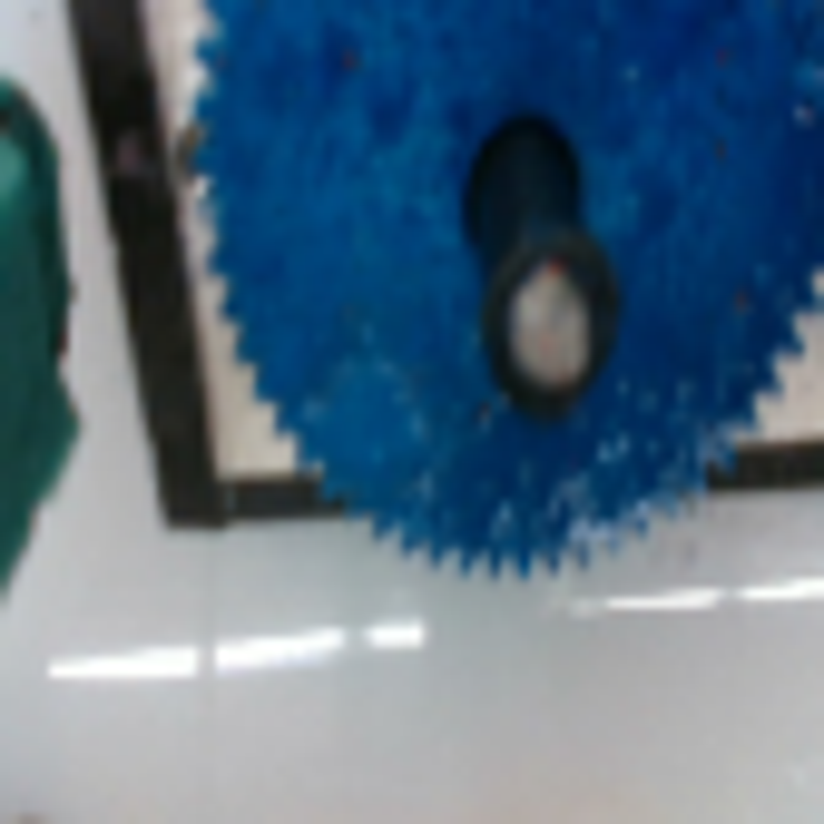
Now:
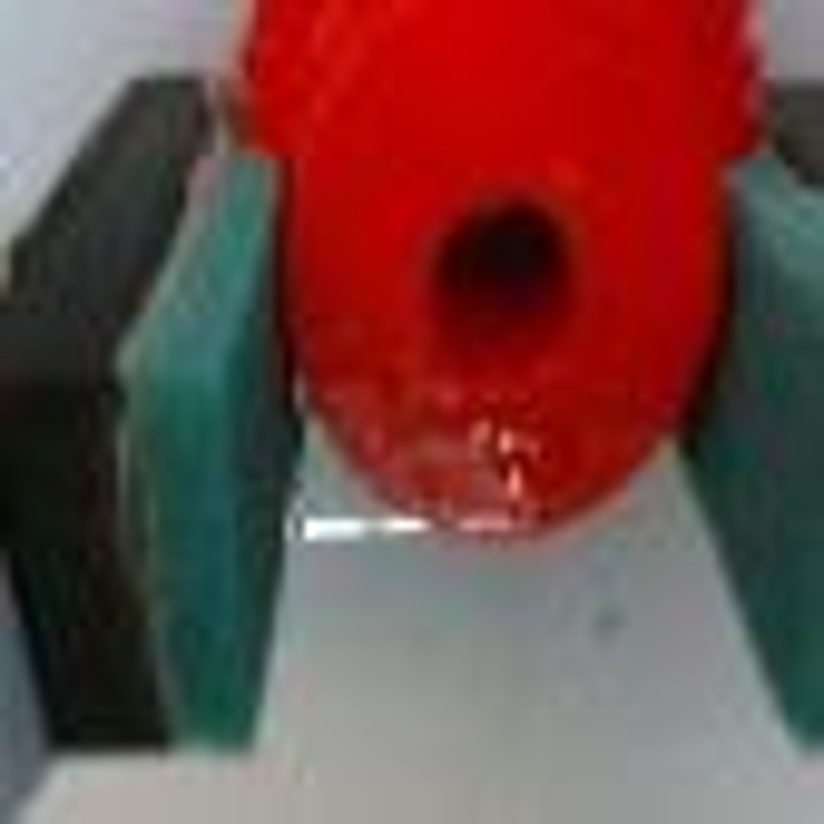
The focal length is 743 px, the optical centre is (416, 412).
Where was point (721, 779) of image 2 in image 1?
out of view
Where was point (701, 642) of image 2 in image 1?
out of view
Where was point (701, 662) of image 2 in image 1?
out of view
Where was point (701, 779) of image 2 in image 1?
out of view
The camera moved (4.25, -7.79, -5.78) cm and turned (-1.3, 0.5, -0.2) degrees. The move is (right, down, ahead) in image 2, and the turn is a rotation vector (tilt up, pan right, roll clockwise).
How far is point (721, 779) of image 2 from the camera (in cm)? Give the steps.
Match in image 1: out of view, so can't triangulate
Depth by eye: about 33.5 cm
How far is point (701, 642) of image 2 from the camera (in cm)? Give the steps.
Match in image 1: out of view, so can't triangulate
Depth by eye: about 30.1 cm
